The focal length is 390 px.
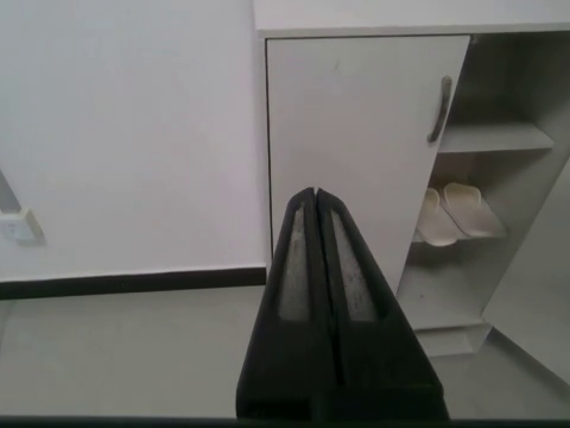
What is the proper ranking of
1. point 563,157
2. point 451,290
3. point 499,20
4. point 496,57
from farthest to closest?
1. point 451,290
2. point 496,57
3. point 563,157
4. point 499,20

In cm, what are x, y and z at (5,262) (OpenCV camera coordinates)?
(-67.1, 11.5, 92.3)

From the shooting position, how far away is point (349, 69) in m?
0.427

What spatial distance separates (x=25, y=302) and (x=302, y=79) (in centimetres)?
96.9

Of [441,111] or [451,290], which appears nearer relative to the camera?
[441,111]

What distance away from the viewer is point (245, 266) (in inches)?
39.38

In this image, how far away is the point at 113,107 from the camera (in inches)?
27.81

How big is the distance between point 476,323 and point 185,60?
2.534ft

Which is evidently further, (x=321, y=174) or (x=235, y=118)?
(x=235, y=118)

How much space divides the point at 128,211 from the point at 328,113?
0.571 metres

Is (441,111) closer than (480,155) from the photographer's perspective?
Yes

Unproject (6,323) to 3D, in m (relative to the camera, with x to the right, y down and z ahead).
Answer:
(-0.691, 0.272, 0.951)

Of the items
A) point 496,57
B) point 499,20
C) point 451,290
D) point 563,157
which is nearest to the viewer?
point 499,20

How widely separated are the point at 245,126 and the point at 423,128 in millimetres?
367

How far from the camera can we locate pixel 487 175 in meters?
0.802

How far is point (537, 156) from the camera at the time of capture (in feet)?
2.138

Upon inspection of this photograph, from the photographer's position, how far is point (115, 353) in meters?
0.892

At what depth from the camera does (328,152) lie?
0.492 m

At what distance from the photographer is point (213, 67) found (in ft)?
2.221

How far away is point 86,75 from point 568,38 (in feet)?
2.512

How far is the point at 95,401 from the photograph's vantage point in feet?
2.665

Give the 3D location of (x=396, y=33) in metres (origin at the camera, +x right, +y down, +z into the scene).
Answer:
(0.116, -0.188, 0.408)

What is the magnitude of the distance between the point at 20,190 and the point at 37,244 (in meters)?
0.154
